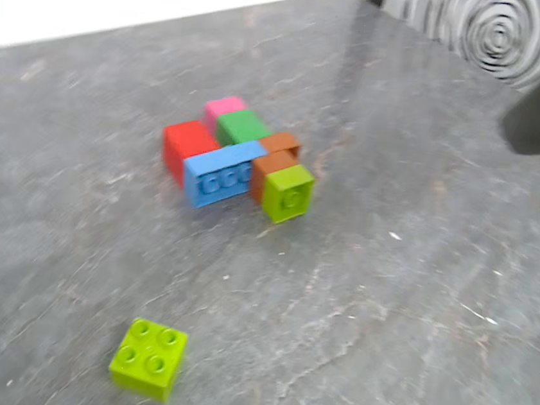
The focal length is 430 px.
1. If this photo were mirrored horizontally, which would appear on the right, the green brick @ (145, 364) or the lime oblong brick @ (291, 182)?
the green brick
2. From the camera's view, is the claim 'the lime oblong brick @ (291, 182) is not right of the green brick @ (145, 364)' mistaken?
yes
